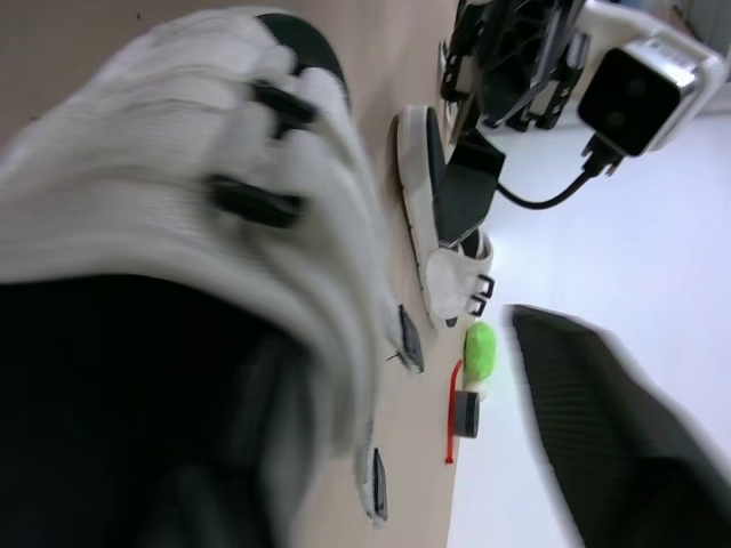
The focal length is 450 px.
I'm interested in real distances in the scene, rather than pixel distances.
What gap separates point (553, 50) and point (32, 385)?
16.6 centimetres

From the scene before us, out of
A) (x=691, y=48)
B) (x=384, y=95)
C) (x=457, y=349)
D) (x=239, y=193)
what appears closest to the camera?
(x=239, y=193)

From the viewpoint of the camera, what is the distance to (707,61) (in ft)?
0.617

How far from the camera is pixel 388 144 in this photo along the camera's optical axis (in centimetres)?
34.0

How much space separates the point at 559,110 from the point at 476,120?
0.132 ft

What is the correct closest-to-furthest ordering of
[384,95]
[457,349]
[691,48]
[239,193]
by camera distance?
[239,193] < [691,48] < [384,95] < [457,349]

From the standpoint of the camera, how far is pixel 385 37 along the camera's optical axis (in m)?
0.329

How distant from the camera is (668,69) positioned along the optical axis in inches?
7.43

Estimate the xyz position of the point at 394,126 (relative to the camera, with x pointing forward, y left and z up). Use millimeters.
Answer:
(352, -20, 117)

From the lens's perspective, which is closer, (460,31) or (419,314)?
(460,31)

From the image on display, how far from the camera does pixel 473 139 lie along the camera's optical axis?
0.228 meters

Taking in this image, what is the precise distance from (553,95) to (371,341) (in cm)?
16.9

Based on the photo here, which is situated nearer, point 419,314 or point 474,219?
point 474,219

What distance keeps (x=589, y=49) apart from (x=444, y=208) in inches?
3.94

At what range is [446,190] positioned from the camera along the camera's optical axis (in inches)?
8.83

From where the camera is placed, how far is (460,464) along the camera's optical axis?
663 mm

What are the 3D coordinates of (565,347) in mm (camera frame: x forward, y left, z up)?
(77, -34, -13)

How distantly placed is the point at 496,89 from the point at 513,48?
1.3 centimetres

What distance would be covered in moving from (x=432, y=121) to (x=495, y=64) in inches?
7.49

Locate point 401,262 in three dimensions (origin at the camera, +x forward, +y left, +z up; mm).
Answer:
(379, -27, 10)

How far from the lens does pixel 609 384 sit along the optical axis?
67 mm

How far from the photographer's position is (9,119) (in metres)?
0.088

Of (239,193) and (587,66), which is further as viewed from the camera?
(587,66)
